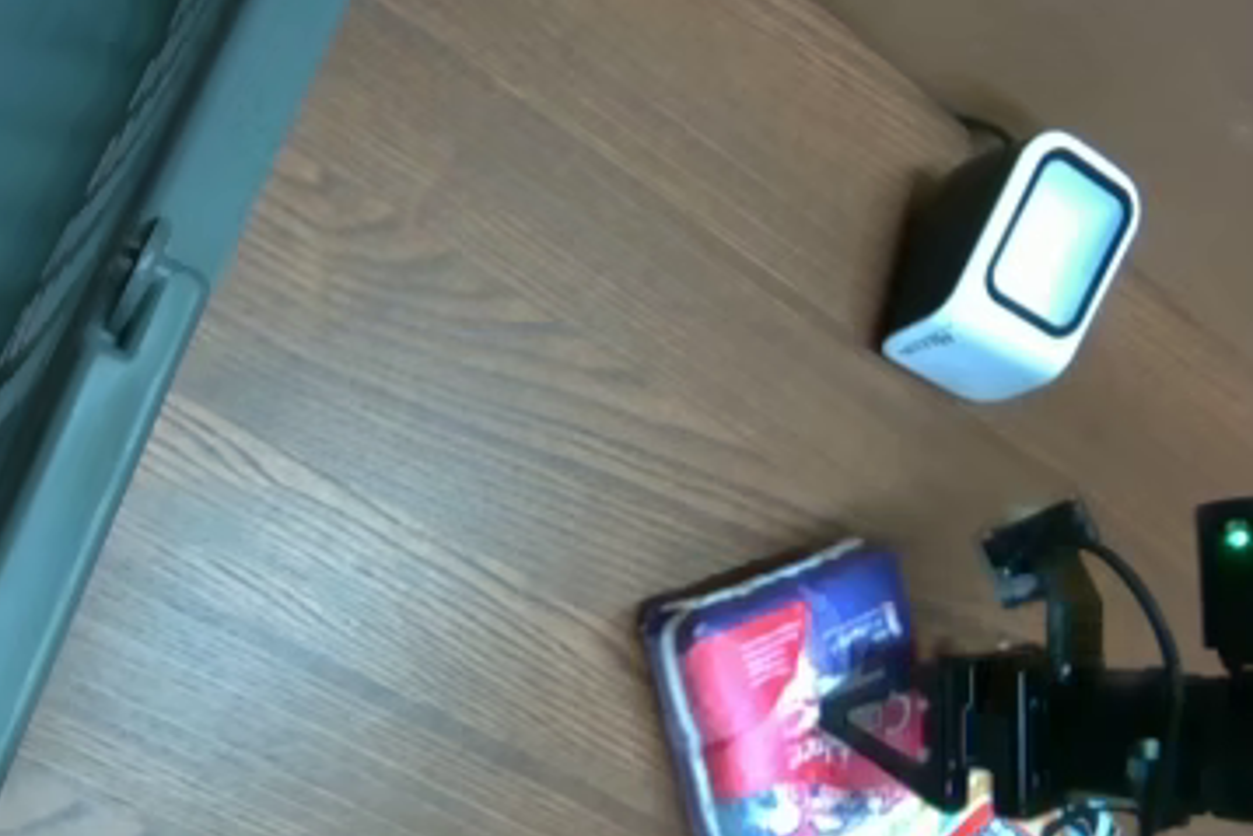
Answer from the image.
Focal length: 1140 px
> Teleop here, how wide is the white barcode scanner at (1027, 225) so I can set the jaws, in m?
0.109 m
